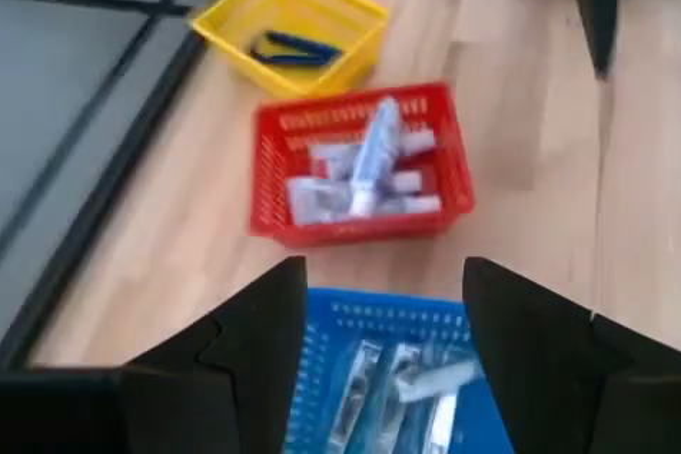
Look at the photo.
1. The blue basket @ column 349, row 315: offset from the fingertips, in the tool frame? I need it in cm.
1 centimetre left / 12 centimetres down / 16 centimetres forward
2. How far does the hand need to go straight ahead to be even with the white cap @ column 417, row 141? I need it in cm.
26 centimetres
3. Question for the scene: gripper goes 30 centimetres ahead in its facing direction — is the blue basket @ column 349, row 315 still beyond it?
No
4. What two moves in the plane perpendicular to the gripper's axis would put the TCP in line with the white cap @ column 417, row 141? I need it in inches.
2 inches right / 1 inch down
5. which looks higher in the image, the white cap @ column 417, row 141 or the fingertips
The white cap @ column 417, row 141
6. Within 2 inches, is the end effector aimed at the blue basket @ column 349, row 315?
No
